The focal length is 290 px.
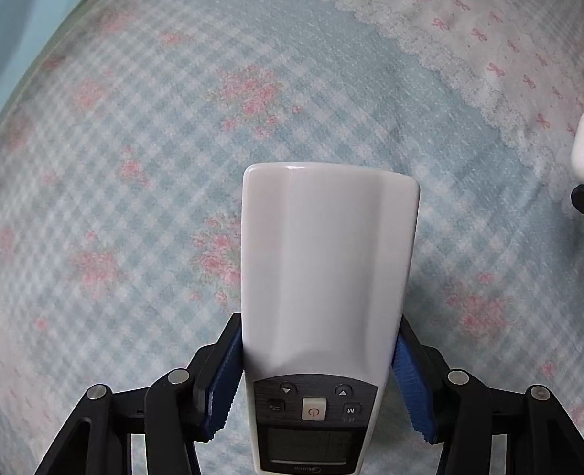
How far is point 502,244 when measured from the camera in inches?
6.56

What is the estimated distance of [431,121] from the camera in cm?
17.7

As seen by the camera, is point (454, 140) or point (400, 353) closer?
point (400, 353)

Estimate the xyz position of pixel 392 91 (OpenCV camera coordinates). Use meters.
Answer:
(0.068, -0.103, 0.180)

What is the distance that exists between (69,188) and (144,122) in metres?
0.09

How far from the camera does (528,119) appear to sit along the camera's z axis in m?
0.17

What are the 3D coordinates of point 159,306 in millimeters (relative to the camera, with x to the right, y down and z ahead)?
(-90, 45, 179)

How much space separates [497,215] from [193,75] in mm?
243

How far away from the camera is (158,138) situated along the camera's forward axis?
188 mm

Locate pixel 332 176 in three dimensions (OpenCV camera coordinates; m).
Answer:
(0.012, -0.018, 0.086)

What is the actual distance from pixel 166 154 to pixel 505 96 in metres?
0.26

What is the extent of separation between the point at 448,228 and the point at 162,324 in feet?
0.65

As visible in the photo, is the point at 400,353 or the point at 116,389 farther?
the point at 116,389

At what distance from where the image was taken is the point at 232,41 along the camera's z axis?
190 millimetres

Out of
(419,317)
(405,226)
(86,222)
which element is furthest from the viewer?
(86,222)

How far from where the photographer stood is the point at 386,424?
16.2 cm

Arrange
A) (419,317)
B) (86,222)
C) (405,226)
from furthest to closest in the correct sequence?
(86,222)
(419,317)
(405,226)

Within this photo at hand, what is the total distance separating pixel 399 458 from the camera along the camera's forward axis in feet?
0.52

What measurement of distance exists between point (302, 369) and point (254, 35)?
0.23 meters

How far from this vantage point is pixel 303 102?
0.598ft

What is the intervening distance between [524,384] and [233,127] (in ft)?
0.95

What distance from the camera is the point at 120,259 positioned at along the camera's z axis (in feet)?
0.60

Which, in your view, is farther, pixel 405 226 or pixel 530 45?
pixel 530 45
